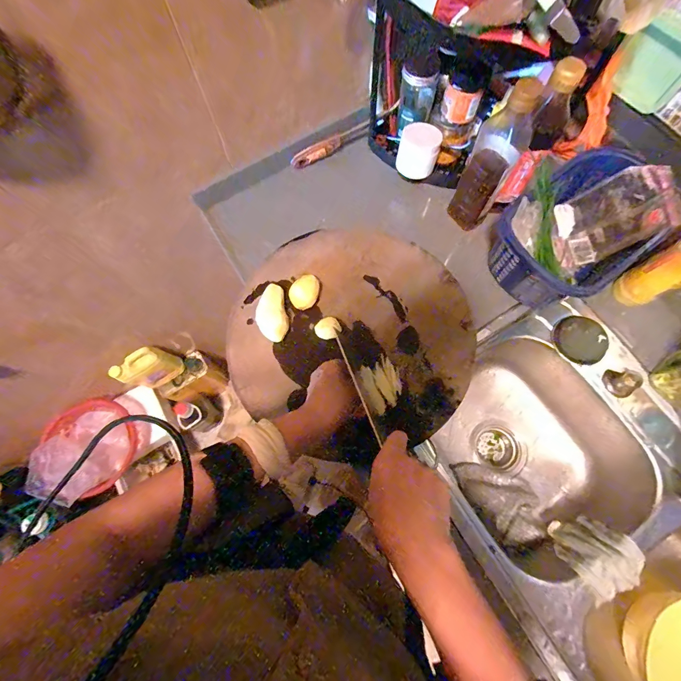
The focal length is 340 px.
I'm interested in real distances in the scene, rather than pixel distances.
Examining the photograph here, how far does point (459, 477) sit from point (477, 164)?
1.772 ft

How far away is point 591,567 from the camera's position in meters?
0.478

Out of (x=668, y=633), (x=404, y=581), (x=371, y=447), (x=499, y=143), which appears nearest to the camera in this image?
(x=404, y=581)

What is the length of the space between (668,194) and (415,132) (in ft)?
1.237

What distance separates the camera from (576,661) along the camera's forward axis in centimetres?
44.5

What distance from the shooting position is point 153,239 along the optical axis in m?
0.632

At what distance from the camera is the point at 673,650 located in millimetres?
592

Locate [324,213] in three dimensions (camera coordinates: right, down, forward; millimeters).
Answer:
(-35, -282, 764)

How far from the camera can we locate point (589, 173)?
1.818 ft

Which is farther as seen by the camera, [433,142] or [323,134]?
[323,134]

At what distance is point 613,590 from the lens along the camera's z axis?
46.1cm

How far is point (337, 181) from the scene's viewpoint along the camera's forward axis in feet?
2.413

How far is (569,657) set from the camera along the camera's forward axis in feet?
1.469

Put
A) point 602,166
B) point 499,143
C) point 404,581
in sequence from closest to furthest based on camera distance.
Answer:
point 404,581 < point 499,143 < point 602,166

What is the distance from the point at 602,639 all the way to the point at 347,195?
974 millimetres

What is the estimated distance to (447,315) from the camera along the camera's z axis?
531 mm

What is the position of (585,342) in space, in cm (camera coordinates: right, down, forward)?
(39.8, 0.4, 56.1)

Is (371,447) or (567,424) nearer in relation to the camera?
(371,447)

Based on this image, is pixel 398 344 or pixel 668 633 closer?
pixel 398 344

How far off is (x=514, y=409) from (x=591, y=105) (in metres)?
0.512

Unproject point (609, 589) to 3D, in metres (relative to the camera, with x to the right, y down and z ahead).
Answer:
(0.360, 0.334, 0.462)

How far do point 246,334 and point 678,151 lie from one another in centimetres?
66.9

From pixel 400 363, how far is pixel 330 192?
439mm
